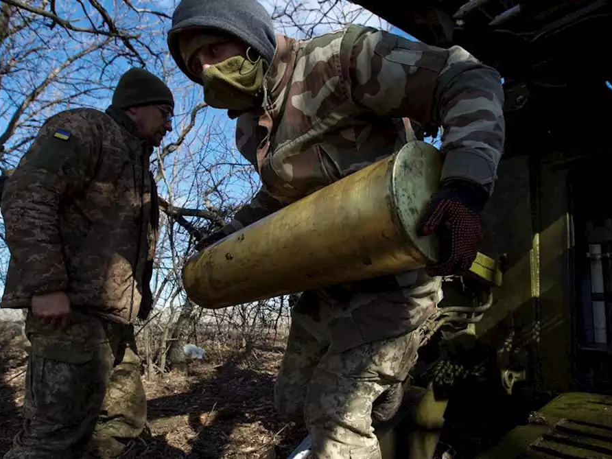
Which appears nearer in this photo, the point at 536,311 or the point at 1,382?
the point at 536,311

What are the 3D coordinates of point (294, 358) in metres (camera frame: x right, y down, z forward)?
(-0.05, 0.54, 2.43)

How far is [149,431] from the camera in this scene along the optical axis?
4.47 meters

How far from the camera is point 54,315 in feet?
8.54

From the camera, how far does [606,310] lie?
4.02 meters

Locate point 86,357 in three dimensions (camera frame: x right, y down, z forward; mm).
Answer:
(-1003, 587, 2732)

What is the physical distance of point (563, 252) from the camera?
3909mm

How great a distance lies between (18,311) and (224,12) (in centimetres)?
1325

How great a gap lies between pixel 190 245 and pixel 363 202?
445 centimetres

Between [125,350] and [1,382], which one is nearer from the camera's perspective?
[125,350]

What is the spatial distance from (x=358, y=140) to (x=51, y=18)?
4.51 m

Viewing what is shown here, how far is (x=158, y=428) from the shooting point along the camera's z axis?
4.72m

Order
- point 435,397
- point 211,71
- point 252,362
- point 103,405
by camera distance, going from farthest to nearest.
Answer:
1. point 252,362
2. point 435,397
3. point 103,405
4. point 211,71

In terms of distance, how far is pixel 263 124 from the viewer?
7.10ft

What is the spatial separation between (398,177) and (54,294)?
71.3 inches

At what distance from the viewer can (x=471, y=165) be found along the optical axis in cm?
151

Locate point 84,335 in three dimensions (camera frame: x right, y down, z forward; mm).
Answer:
(-1019, 490, 2750)

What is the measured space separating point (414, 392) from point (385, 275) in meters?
2.09

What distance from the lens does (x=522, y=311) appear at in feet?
13.0

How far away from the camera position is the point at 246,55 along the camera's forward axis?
6.89 ft

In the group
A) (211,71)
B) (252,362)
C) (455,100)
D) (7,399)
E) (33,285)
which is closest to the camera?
(455,100)

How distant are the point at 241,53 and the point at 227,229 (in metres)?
0.81

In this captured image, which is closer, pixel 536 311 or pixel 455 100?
pixel 455 100
